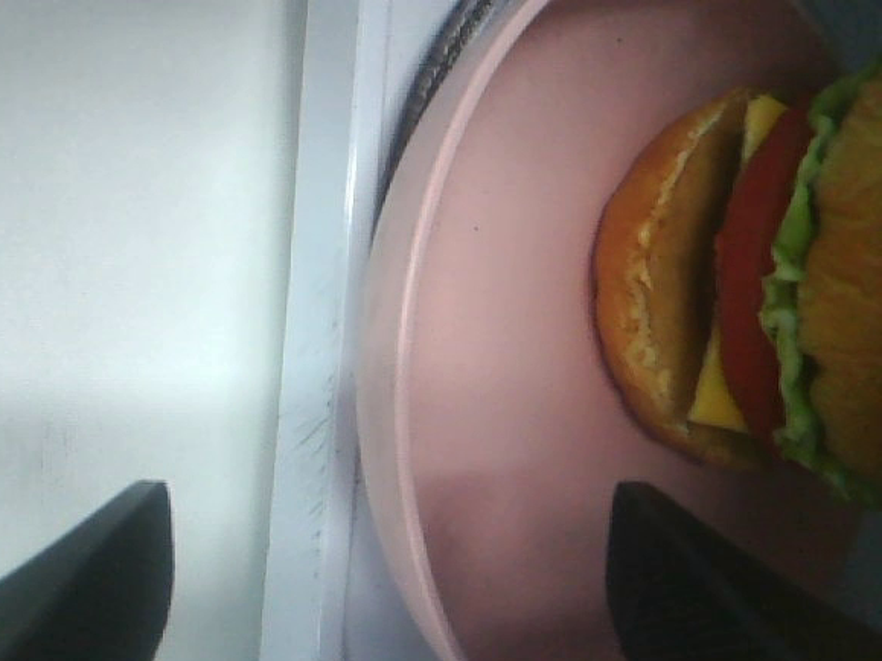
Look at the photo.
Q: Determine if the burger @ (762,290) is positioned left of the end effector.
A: No
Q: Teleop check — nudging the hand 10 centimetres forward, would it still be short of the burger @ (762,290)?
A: No
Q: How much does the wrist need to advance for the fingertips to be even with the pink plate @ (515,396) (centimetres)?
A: 8.3 centimetres in the pointing direction.
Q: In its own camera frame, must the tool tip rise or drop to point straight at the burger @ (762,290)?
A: Shift up, then it points at the burger @ (762,290).
